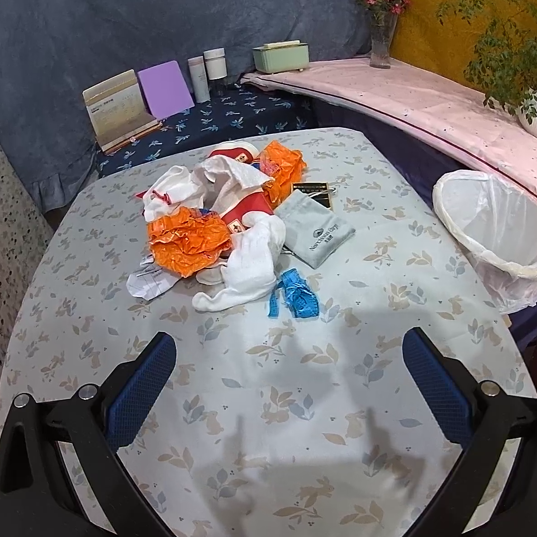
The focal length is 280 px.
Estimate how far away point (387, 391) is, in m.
0.209
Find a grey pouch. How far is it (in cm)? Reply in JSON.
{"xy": [316, 232], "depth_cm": 33.1}
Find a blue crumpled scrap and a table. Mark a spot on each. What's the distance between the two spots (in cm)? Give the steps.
Blue crumpled scrap: at (295, 296), depth ≈ 27.3 cm
Table: at (286, 409), depth ≈ 20.9 cm
Difference across the image ≈ 9.0 cm
Depth difference = 27.3 - 20.9 = 6.4 cm
Straight-line distance = √(difference across the image² + depth difference²) = √(9.0² + 6.4²) = 11.0 cm
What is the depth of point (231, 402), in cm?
21.5
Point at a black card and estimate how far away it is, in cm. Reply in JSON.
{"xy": [318, 194], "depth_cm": 36.7}
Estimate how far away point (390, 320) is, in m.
0.258
